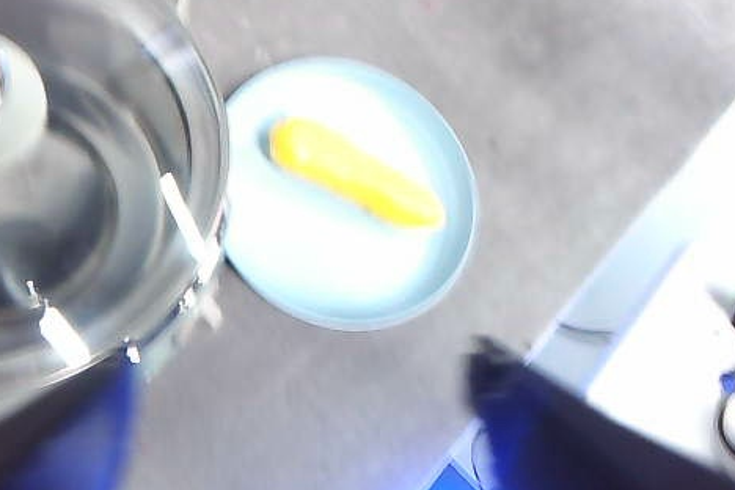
### To reach the yellow corn in this image, which way should the light-blue plate near x=308, y=263 go vertically?
Up

### Is the yellow corn too wide to fit between gripper fingers that open to 0.08 metres? (Y/N)
N

